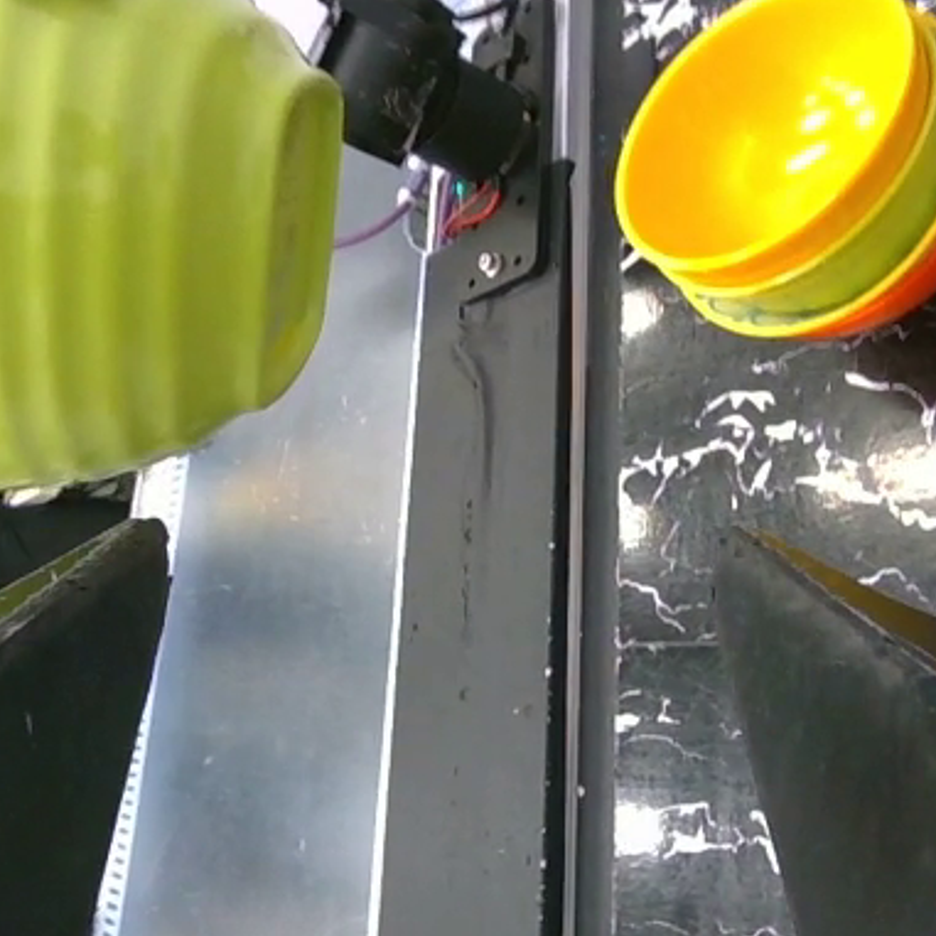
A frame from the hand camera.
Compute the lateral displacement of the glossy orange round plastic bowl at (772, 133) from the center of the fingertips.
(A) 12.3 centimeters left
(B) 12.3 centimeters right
(B)
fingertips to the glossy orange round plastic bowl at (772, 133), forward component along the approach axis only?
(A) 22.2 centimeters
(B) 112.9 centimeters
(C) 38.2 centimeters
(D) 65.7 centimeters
(A)
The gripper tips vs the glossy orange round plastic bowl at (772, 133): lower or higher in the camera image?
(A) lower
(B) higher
(A)
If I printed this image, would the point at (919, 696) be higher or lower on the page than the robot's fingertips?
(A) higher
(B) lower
(B)
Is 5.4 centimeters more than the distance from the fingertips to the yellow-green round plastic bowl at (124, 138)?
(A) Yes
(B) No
(B)
